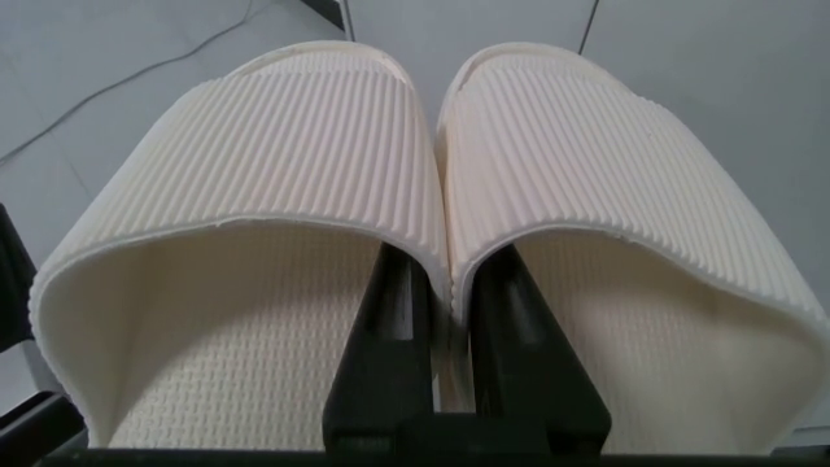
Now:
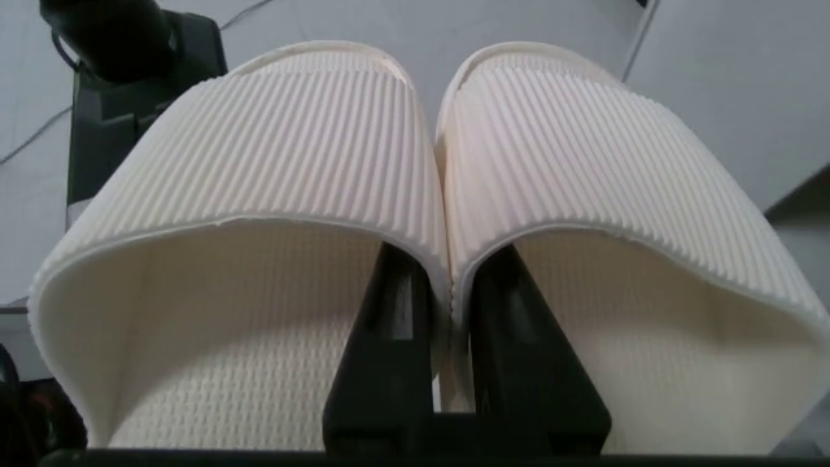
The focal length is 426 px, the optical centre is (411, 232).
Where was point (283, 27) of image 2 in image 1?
[55, 174]
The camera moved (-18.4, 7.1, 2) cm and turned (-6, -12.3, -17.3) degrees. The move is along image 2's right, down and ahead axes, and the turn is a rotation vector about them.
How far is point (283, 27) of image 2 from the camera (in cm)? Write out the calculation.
Same point in image 1: (55, 174)
Lens distortion: small
Corrected for the turn = (55, 174) rotated by (6, 12.3, 17.3) degrees = (214, 58)
Parallax in x = 214 - 283 = -69 px
Pixels from centre = 214 - 411 = -197 px
Depth = (focal length · move right - pixels from centre · move ahead) / parallax = (426 · (-18.4) - (-197) · 2) / (-69) = (-7838.4 - (-394)) / (-69) = -7444.4 / (-69) = 107.9 cm
